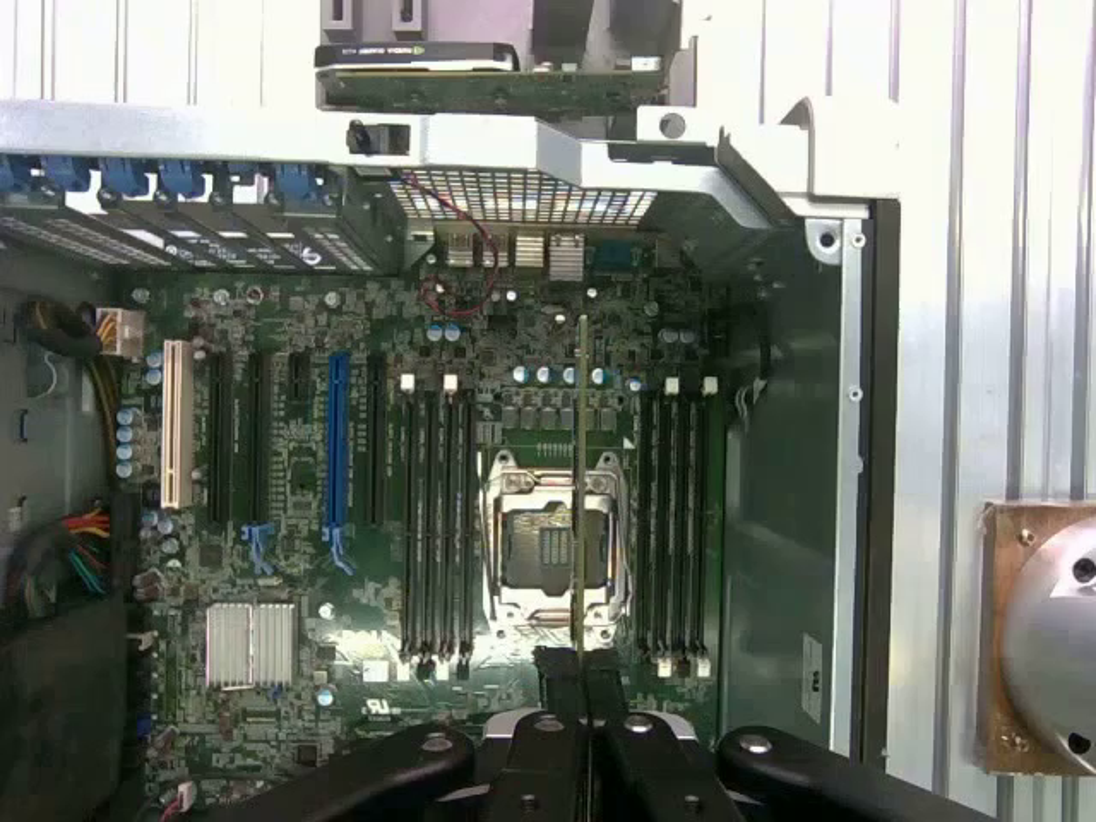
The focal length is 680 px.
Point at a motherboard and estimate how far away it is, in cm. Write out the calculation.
Pixel: (355, 577)
Edge pixels: (140, 542), (723, 490)
Apparent span = √((723 − 140)² + (542 − 490)²) = 585 px
Actual span ≈ 32.0 cm
Distance = focal length × actual span ÷ apparent span = 680 × 32.0 ÷ 585 = 37.2 cm
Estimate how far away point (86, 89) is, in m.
0.379
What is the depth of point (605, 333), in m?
0.379
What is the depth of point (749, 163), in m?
0.230
